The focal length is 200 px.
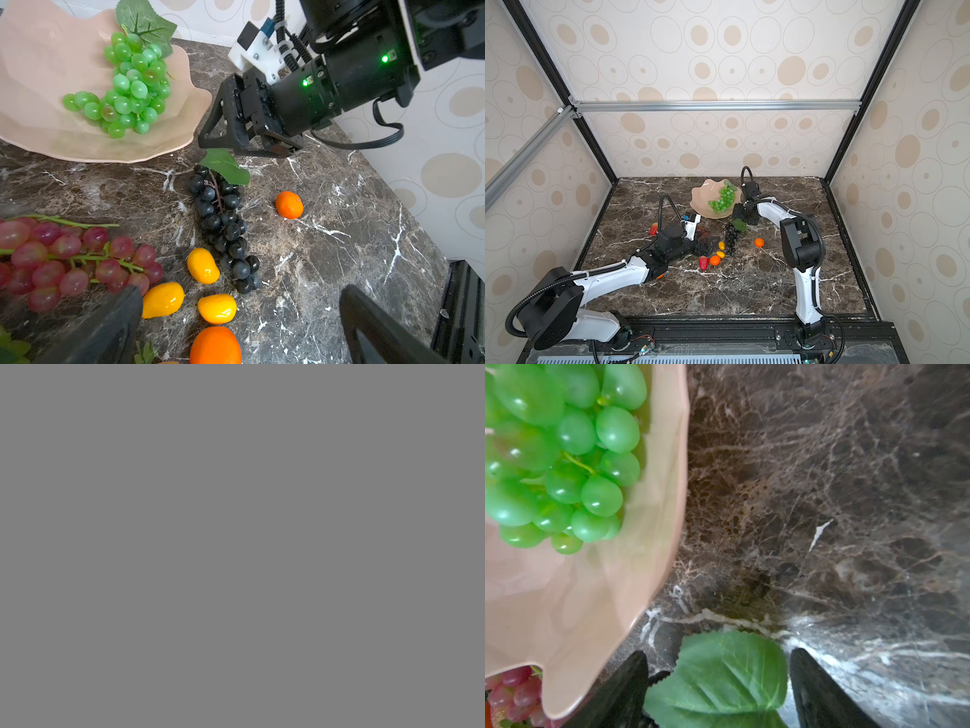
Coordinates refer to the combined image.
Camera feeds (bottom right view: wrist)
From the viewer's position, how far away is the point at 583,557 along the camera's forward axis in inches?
5.82

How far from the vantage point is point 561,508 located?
0.339 feet

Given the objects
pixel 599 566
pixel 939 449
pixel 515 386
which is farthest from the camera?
pixel 599 566

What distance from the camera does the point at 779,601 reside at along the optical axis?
0.394 ft

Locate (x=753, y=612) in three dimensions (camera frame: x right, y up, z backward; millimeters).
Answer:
(15, -38, -126)

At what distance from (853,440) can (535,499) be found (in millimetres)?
153

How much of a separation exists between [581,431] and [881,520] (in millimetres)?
140

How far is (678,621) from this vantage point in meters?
0.145

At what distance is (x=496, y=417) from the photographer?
7.2 centimetres

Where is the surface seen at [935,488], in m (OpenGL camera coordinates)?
(0.090, 0.024, -0.092)

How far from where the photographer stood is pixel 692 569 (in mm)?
136

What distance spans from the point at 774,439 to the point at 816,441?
21mm

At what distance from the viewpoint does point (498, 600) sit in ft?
0.457

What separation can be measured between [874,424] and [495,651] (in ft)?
0.821

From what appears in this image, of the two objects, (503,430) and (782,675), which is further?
(782,675)

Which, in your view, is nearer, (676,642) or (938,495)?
(938,495)

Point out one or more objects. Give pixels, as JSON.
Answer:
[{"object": "pink fruit bowl", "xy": [647, 553]}]

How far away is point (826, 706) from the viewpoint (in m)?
0.066
